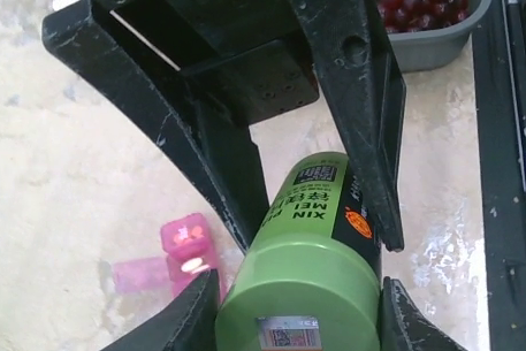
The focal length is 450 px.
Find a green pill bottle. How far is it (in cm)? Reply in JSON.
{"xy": [296, 320], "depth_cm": 12.5}
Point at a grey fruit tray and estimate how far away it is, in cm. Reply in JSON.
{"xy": [432, 50], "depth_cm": 42.3}
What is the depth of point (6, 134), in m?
0.494
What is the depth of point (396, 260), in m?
0.370
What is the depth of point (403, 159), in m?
0.415
